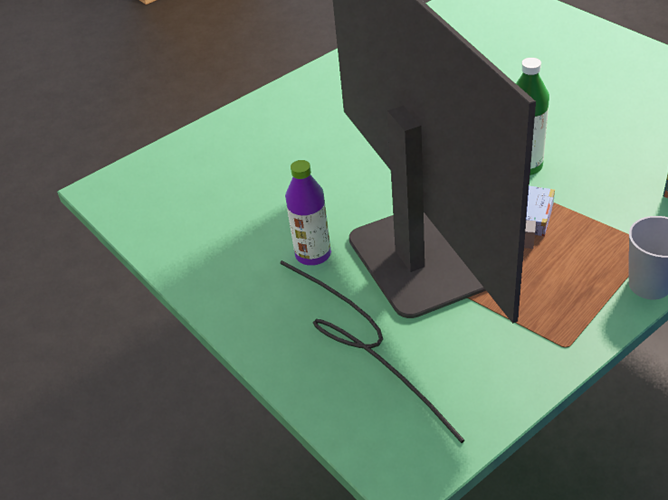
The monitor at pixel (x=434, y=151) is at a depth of 118 cm.
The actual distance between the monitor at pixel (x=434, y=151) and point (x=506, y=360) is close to 31 cm.
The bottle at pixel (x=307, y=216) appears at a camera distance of 134 cm.
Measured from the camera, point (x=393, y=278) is 136 cm away.
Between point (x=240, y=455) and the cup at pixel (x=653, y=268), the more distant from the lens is point (x=240, y=455).
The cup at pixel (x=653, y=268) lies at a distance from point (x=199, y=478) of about 106 cm.
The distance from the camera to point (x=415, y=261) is 136 cm.
